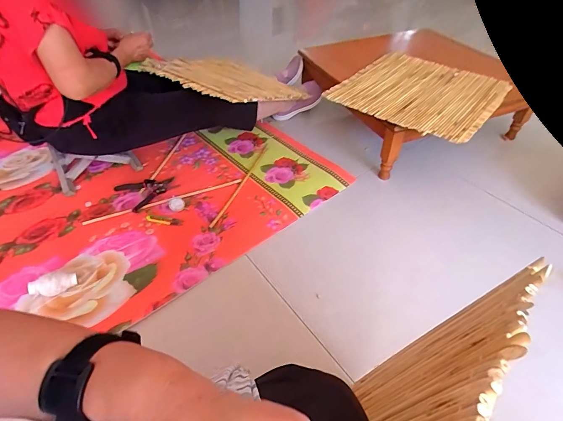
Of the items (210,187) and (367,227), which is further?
(210,187)

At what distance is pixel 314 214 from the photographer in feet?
3.52

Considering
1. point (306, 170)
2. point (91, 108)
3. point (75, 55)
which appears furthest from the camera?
point (306, 170)

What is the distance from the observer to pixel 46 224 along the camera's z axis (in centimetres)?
103.9

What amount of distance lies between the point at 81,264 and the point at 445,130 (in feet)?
3.58

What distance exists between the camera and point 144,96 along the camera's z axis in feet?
3.70

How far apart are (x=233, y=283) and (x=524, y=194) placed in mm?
950

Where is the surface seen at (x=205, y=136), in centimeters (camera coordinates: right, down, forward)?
(-32.1, -31.4, 139.9)

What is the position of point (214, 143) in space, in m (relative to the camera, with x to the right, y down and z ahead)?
(-0.277, -0.281, 1.376)

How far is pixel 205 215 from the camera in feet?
3.52

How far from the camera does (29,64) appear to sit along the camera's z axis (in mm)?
826

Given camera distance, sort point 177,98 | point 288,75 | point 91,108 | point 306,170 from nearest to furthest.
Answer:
point 91,108, point 177,98, point 306,170, point 288,75

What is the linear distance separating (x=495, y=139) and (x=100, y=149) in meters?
1.44

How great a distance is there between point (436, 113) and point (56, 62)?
3.420ft

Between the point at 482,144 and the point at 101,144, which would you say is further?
the point at 482,144

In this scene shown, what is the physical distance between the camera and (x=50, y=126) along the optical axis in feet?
3.09

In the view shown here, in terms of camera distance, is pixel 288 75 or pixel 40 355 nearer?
pixel 40 355

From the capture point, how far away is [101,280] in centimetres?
88.5

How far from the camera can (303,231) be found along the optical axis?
3.328 ft

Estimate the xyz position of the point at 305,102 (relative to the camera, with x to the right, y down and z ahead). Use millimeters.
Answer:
(105, -470, 1431)

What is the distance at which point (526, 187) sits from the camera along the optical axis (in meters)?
1.07

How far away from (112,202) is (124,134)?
0.25 metres

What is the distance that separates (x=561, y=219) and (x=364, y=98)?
0.71 metres
